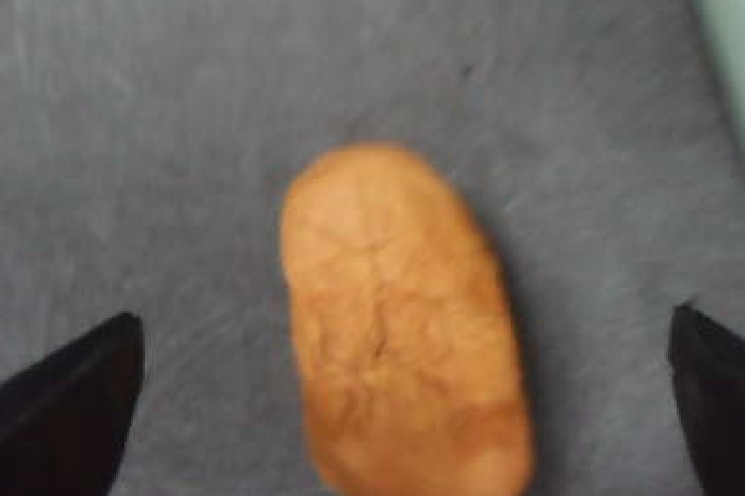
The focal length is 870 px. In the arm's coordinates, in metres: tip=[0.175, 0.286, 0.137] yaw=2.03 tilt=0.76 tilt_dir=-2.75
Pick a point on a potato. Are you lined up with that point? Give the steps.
Potato: at (402, 386)
Where the gripper would land if lowered straight down: (385, 388)
Error right in the picture: about 0.004 m
Error up in the picture: about 0.000 m
Picture right, in the arm's axes = (cos(yaw), sin(yaw)) = (cos(2.03), sin(2.03)) = (-0.443, 0.896)
Picture up, in the arm's axes = (-sin(yaw), cos(yaw)) = (-0.896, -0.443)
Move = error right * picture right + error up * picture up = 0.004 * (-0.443, 0.896) + 0.000 * (-0.896, -0.443) = (-0.002, 0.004) m
New position = tip + move = (0.175, 0.286) + (-0.002, 0.004) = (0.173, 0.290) m
Distance to move = sqrt((-0.002)^2 + 0.004^2) = 0.004 m
Lined up (within 0.02 m)? 0.004 < 0.02, so yes
